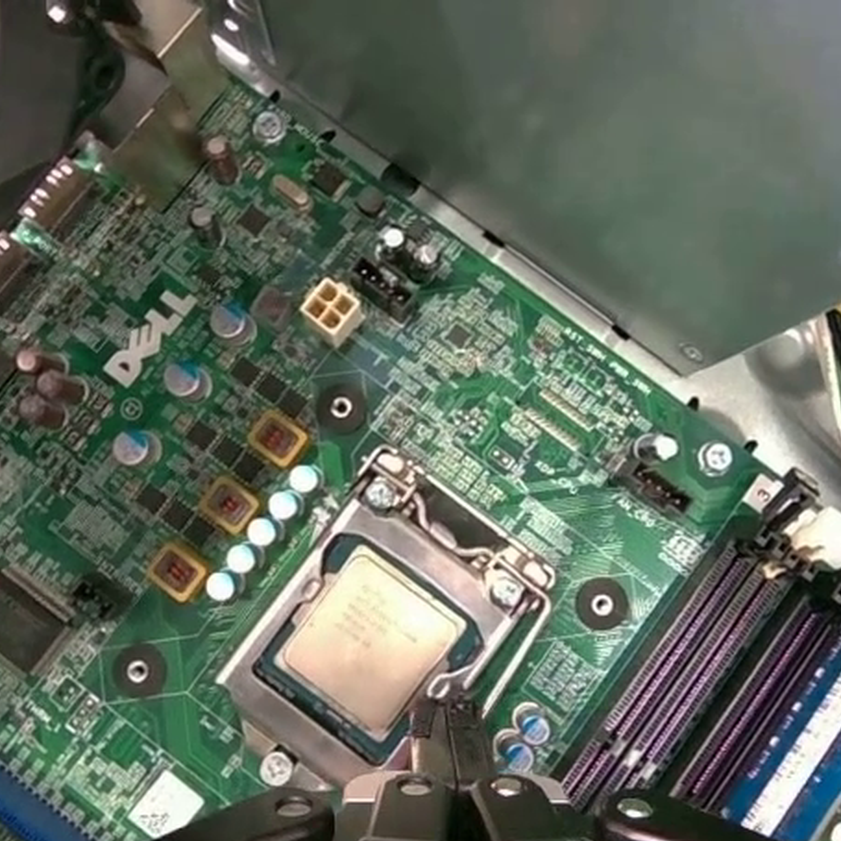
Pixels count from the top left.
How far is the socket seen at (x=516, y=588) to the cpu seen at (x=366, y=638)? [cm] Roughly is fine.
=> 4 centimeters
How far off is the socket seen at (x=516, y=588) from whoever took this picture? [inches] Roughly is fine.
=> 7 inches
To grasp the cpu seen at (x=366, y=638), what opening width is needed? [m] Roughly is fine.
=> 0.03 meters
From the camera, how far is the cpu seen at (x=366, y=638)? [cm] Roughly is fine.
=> 16 centimeters
